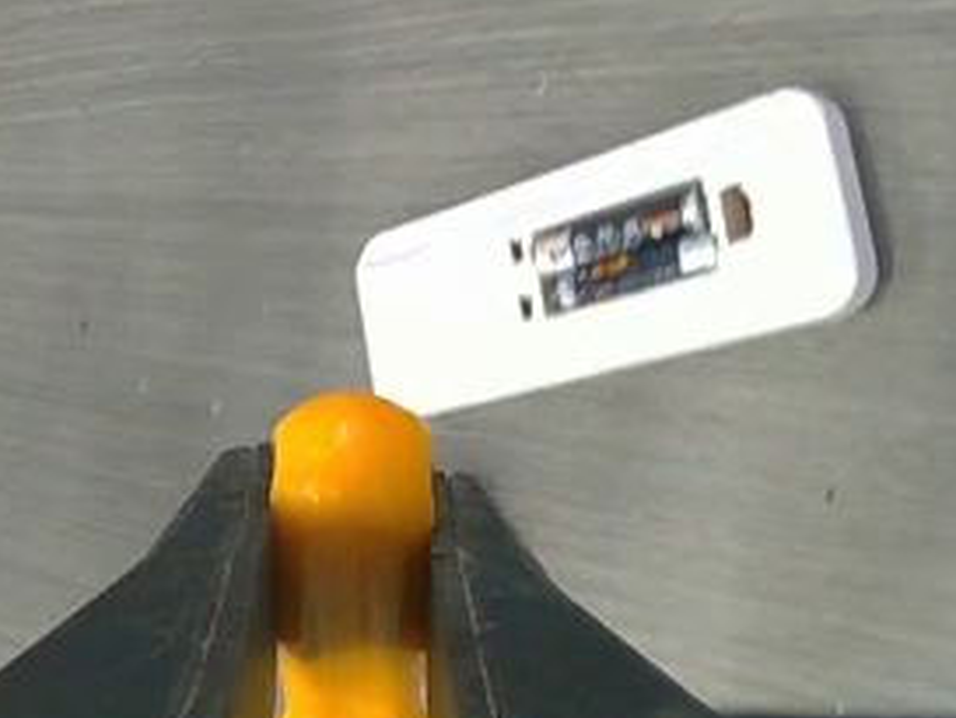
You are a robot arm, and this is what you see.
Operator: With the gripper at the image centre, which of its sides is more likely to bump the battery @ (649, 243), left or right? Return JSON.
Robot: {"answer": "right"}
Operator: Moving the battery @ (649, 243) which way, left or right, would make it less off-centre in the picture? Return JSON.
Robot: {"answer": "left"}
